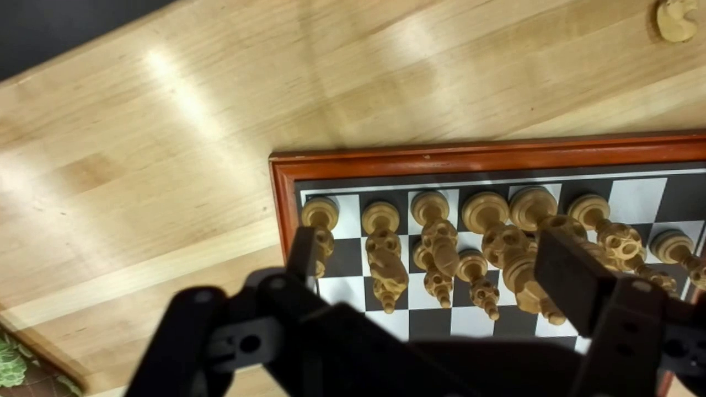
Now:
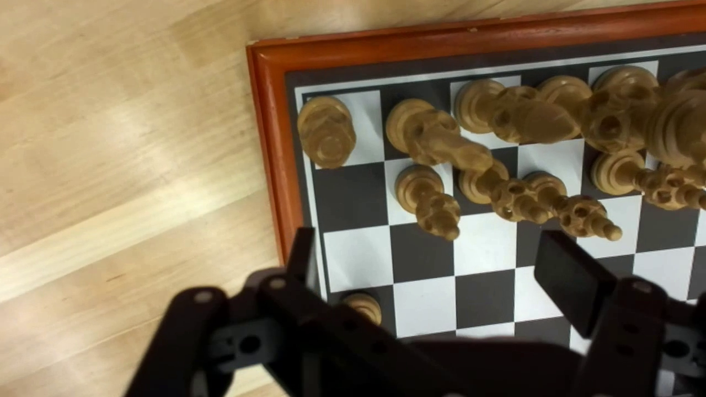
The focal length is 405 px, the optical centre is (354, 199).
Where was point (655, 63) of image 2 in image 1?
[559, 185]
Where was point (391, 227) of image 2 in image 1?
[365, 278]
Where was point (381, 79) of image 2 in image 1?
[360, 187]
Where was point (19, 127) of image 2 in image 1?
[117, 198]
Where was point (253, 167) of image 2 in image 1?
[271, 230]
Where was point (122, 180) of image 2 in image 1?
[184, 233]
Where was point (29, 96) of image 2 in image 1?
[125, 180]
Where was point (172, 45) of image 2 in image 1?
[219, 152]
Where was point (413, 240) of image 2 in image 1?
hidden
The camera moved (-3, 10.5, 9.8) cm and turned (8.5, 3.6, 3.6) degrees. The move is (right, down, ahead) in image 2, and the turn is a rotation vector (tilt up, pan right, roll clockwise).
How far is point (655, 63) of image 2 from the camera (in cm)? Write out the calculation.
In image 1: (559, 185)
Lens distortion: small
Corrected for the turn = (559, 185) rotated by (-8.5, -3.6, -3.6) degrees = (529, 233)
Shift in y = 233 - 63 = 170 px
Pixels from centre = 233 - 199 = 34 px
Depth = (focal length × move down - pixels from centre × move ahead) / shift = (405 × 10.5 - 34 × 9.8) / 170 = (4252.5 - 333.2) / 170 = 3919.3 / 170 = 23.1 cm
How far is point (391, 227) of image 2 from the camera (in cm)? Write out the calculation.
In image 1: (365, 278)
Lens distortion: small
Corrected for the turn = (365, 278) rotated by (-8.5, -3.6, -3.6) degrees = (347, 343)
Shift in y = 343 - 227 = 116 px
Pixels from centre = 343 - 199 = 144 px
Depth = (focal length × move down - pixels from centre × move ahead) / shift = (405 × 10.5 - 144 × 9.8) / 116 = (4252.5 - 1411.2) / 116 = 2841.3 / 116 = 24.5 cm
